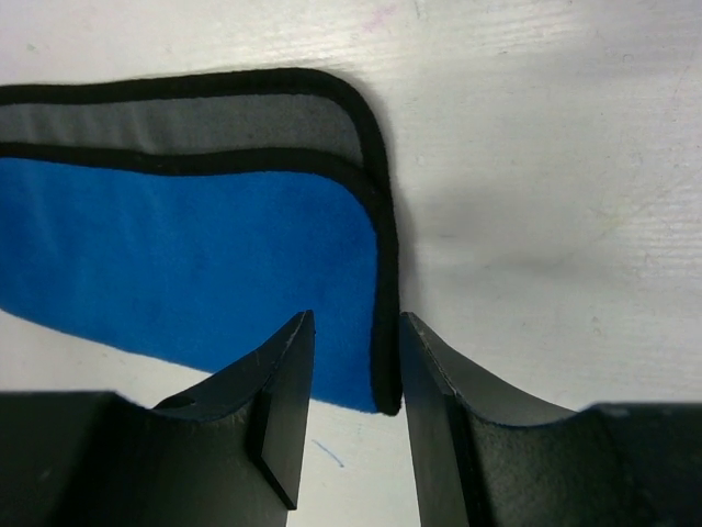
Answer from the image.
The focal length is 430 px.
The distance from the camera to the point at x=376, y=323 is 191 mm.
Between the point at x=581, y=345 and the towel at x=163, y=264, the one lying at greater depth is the towel at x=163, y=264.
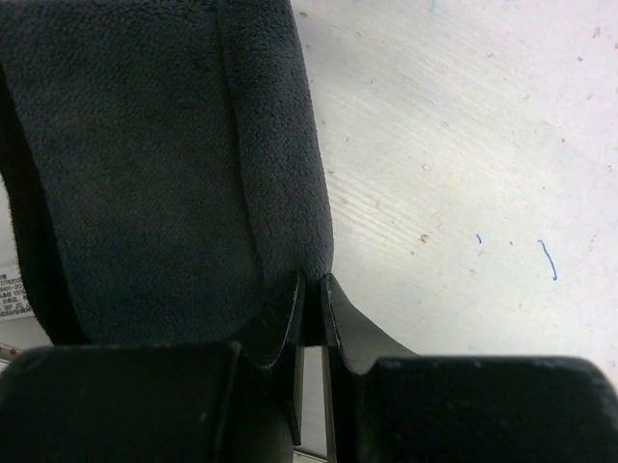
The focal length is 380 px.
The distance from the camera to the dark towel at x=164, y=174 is 161 mm.
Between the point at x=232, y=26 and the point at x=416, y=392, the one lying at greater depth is the point at x=232, y=26.
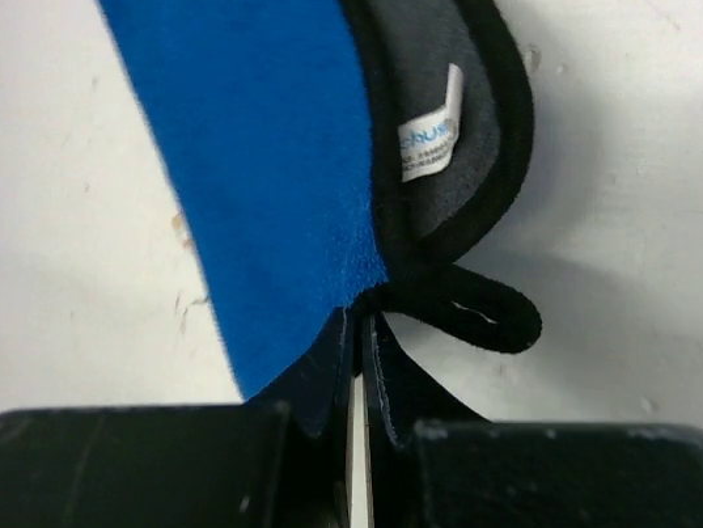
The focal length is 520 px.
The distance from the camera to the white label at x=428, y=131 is 159 mm.
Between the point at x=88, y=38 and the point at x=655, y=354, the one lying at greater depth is the point at x=88, y=38.
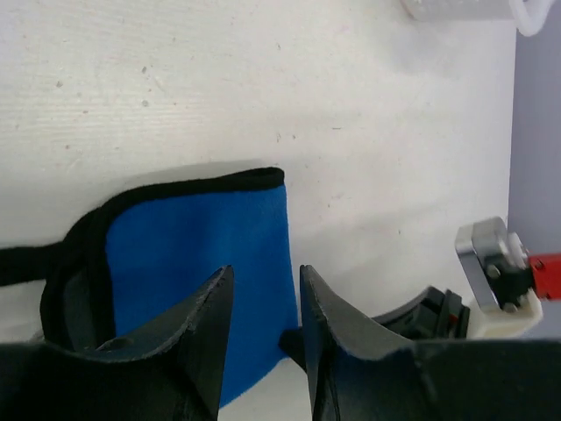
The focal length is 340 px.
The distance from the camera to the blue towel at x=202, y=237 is 213 mm.
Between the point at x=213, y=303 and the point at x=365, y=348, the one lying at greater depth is the point at x=213, y=303.
